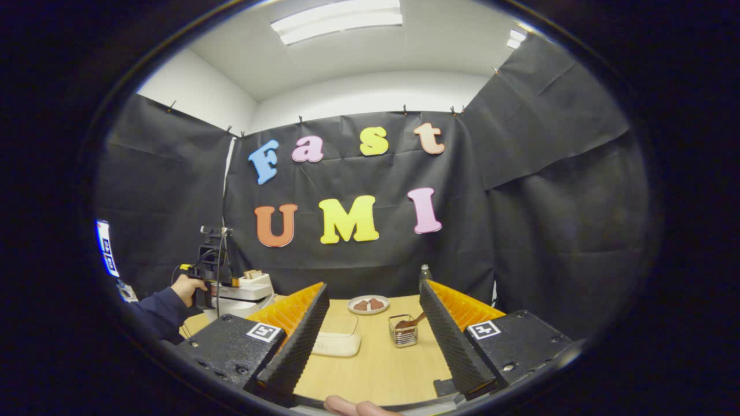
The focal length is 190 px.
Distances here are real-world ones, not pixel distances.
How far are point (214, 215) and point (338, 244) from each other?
0.916 meters

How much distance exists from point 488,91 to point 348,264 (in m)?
1.637

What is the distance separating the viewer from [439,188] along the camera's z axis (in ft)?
3.785

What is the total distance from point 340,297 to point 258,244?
0.660 meters

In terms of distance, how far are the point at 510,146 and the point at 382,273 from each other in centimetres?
115.6

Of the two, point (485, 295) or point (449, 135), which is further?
point (449, 135)

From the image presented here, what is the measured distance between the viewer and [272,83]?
1.746 m

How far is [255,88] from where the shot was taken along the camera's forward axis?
5.644ft

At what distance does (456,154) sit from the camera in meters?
1.206

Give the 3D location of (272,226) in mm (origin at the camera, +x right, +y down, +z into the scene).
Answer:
(-645, 137, 1112)

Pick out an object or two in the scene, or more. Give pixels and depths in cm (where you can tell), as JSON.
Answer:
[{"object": "flat rice container", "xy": [337, 342], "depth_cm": 44.0}, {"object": "table", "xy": [376, 364]}, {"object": "chopstick holder", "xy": [403, 334], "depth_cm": 42.1}]

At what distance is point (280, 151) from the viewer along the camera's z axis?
126.2cm

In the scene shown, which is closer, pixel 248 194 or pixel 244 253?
pixel 244 253

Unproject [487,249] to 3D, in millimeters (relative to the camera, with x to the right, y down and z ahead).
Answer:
(764, 304, 1015)

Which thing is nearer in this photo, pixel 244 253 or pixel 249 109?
pixel 244 253

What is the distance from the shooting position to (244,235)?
41.78 inches

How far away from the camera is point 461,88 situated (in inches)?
64.32

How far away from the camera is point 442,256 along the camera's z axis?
1.074 meters
